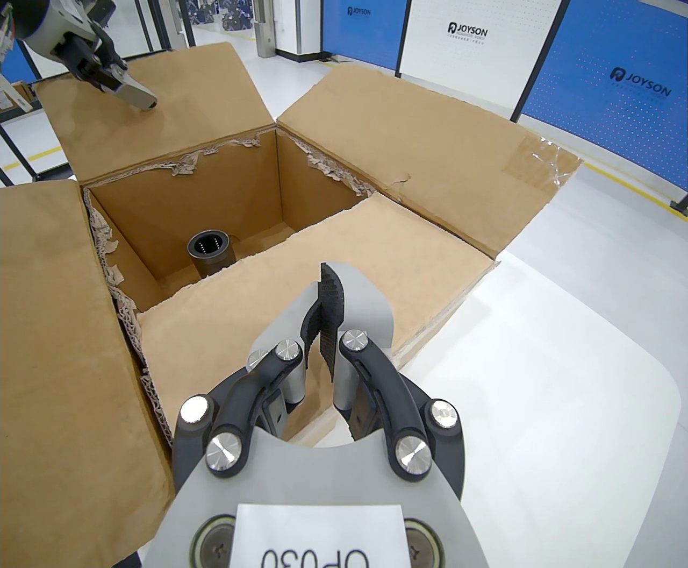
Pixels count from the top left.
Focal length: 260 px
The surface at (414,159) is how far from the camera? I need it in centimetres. Somewhere near 23.3 cm.
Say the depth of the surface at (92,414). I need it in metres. Its depth is about 0.118 m.
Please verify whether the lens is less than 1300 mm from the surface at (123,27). No
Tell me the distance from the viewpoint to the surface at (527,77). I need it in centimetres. 191.2 cm or so.
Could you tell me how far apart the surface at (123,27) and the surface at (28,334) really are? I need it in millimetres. Looks like 4258 mm.
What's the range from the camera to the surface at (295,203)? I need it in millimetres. I'd estimate 382 mm.
